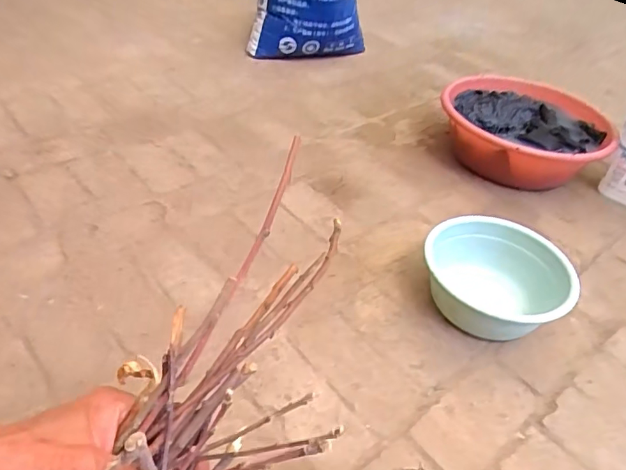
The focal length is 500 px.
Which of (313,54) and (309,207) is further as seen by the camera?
(313,54)

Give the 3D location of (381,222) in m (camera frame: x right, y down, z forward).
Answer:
(0.157, -0.028, 1.141)

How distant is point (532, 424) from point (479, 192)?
596mm

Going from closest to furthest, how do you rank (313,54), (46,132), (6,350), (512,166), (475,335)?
(6,350), (475,335), (512,166), (46,132), (313,54)

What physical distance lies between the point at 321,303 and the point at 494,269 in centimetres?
33.5

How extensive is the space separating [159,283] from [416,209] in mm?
608

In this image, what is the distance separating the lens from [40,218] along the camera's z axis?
1.04 meters

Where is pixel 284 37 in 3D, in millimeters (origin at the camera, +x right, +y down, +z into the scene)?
(-96, -656, 1653)

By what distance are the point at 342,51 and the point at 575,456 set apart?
1.47 meters

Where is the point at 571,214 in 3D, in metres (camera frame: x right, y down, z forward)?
(0.626, -0.050, 1.222)

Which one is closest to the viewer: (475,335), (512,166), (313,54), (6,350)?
(6,350)

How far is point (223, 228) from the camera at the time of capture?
3.549 ft

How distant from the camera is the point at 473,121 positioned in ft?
4.17

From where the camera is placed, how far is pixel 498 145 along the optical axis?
119.7 centimetres

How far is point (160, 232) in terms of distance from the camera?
1.08 metres

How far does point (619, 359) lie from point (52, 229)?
3.689 feet

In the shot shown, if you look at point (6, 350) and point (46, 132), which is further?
point (46, 132)

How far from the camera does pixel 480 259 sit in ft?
3.19

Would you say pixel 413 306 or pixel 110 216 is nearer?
pixel 413 306

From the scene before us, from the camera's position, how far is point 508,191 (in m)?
1.26

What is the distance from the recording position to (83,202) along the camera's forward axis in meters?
1.13

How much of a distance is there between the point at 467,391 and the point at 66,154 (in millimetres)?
1044

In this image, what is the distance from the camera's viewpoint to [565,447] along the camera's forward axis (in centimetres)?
78.5
